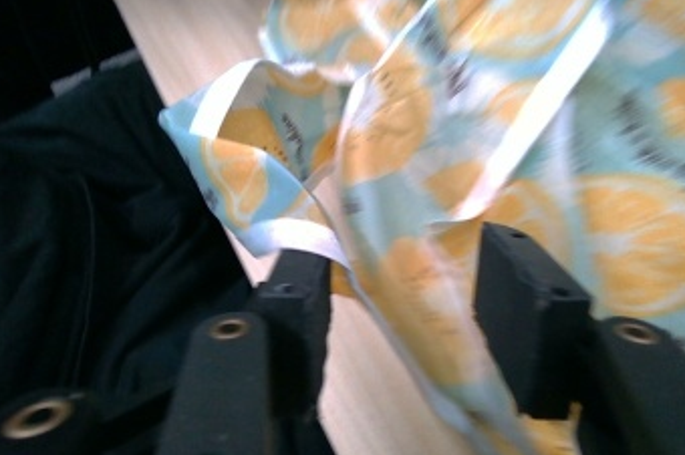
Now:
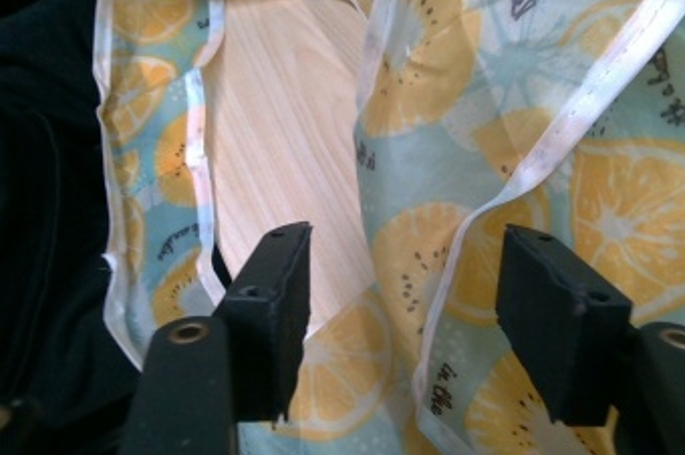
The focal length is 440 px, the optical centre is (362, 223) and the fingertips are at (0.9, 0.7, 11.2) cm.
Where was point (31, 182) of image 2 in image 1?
[75, 233]
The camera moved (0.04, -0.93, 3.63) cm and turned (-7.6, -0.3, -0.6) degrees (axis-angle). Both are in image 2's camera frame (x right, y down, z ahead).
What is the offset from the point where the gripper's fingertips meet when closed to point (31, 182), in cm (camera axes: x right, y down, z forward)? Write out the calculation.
Match in image 1: (75, 233)
Lens distortion: small
Without the rotation = (75, 233) rotated by (7.6, 0.3, 0.6) degrees = (77, 171)
Shift in x = 77 - 31 = 46 px
Pixels from centre = 77 - 362 = -285 px
Depth = (focal length * move right - pixels from centre * move ahead) / shift = (440 * 0.04 - (-285) * 3.63) / 46 = (17.6 - (-1034.55)) / 46 = 1052.15 / 46 = 22.9 cm
Right of the camera ≈ -17.5 cm
Down from the camera ≈ -2.2 cm
From the fingertips = (right, down, depth) - fingertips = (-17.5, -2.2, 22.9) - (0.9, 0.7, 11.2) = (-18.4, -2.9, 11.7) cm
Between the fingers? no
